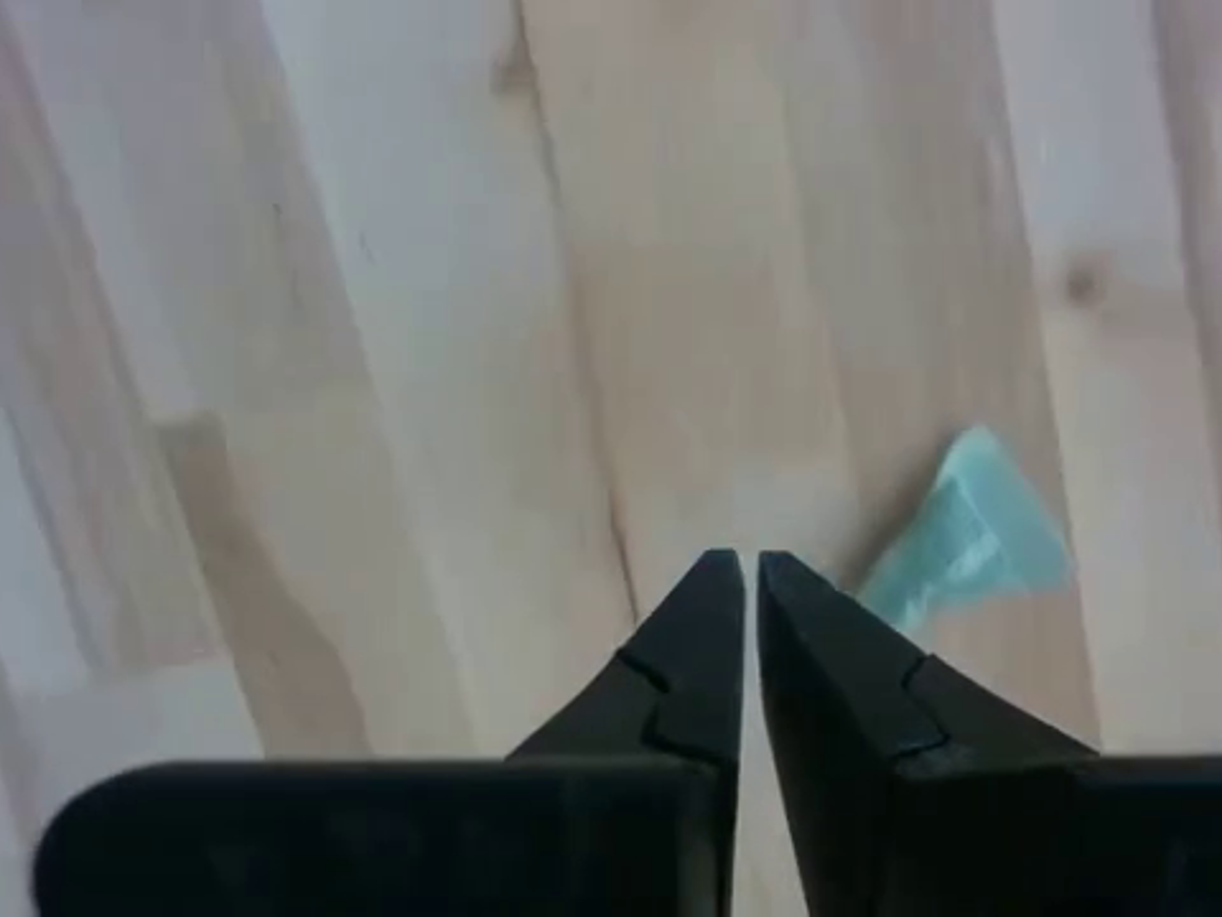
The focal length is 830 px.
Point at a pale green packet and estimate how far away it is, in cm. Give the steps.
Pixel: (978, 548)
Edge pixels: (917, 513), (1037, 590)
Apparent size = sqrt((1037 - 917)^2 + (590 - 513)^2) = 143 px
Actual size ≈ 3.2 cm
Distance = focal length * actual size / apparent size = 830 * 3.2 / 143 = 18.6 cm
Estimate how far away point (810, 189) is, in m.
0.161
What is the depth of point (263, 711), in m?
0.173
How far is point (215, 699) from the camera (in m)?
0.172
